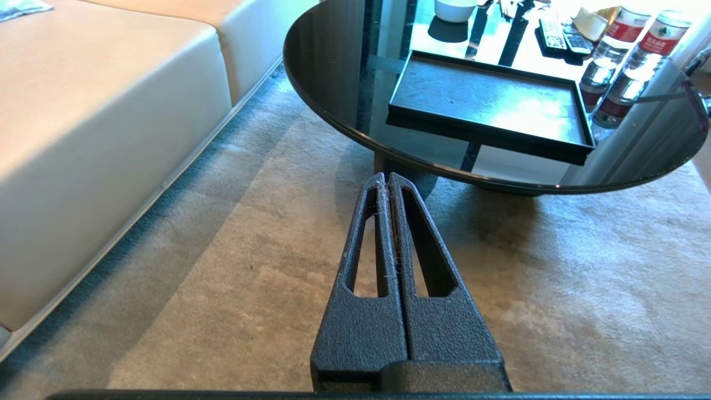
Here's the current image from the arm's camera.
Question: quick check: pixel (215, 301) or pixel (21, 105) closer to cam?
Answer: Pixel (21, 105)

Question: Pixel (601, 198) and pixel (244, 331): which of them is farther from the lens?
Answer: Pixel (601, 198)

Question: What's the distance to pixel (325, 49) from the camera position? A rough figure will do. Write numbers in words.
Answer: Eighty-two centimetres

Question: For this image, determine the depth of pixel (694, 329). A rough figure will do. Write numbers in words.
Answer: Eighty-eight centimetres

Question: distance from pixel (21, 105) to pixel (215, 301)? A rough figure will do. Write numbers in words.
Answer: Fifty-three centimetres

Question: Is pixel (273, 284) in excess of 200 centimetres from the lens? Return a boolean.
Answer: False

